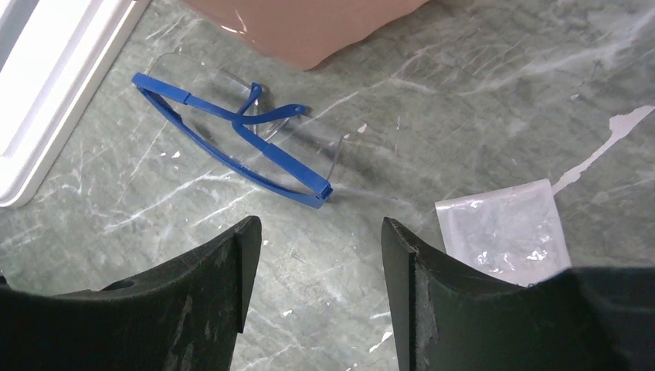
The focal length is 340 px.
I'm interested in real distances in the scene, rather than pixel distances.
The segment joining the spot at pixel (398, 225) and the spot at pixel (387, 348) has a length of 3.9 in.
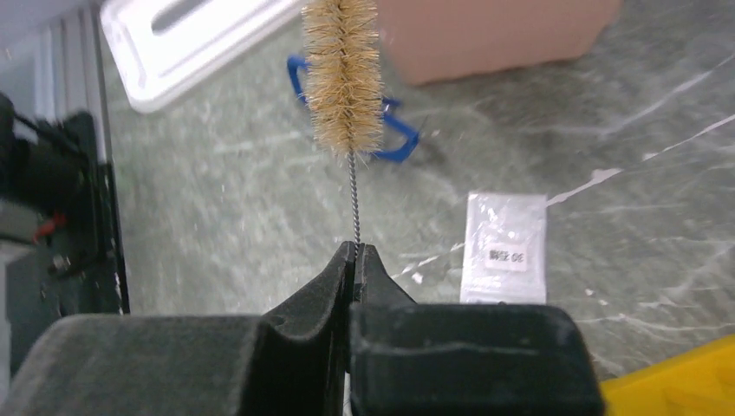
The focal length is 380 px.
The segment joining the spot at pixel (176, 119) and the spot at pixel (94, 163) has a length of 4.0 in.
